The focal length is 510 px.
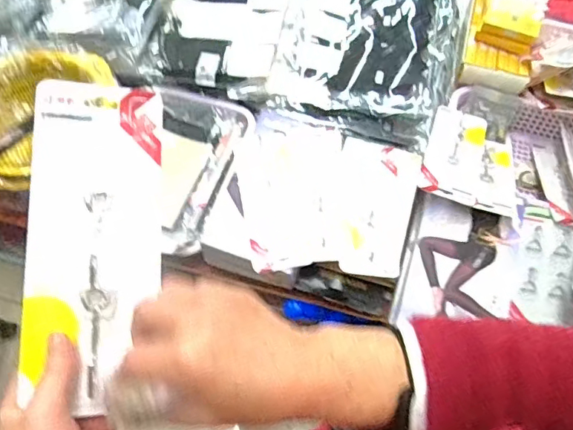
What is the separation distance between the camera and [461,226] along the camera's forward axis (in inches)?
31.66

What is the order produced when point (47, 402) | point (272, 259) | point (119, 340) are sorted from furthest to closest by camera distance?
point (272, 259), point (119, 340), point (47, 402)

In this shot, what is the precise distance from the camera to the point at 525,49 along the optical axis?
0.930 m

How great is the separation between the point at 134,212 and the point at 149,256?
0.114ft

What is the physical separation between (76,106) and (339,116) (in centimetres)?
59.2

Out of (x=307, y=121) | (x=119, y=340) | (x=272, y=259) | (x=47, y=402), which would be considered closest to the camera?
(x=47, y=402)

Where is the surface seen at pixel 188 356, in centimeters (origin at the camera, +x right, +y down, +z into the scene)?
(-5.7, 8.2, 29.5)

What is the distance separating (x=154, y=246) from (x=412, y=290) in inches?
19.17

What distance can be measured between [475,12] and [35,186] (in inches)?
37.48

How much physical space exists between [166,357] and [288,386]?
2.91 inches

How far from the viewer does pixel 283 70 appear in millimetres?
933

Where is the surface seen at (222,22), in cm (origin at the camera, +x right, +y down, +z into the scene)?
(-12.4, -37.1, 97.7)

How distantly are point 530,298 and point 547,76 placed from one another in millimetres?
433

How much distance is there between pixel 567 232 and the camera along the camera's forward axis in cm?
81.9

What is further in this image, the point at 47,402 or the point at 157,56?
the point at 157,56

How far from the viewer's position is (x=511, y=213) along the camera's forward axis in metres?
0.788

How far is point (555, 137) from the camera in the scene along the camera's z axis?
95.8 centimetres

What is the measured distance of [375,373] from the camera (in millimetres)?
301

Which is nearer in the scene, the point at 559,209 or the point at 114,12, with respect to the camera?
the point at 559,209

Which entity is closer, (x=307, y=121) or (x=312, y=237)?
(x=312, y=237)

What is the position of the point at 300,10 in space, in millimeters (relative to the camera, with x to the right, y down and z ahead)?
(27, -400, 989)

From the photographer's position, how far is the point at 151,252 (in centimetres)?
38.2

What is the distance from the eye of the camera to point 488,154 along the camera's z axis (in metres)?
0.888
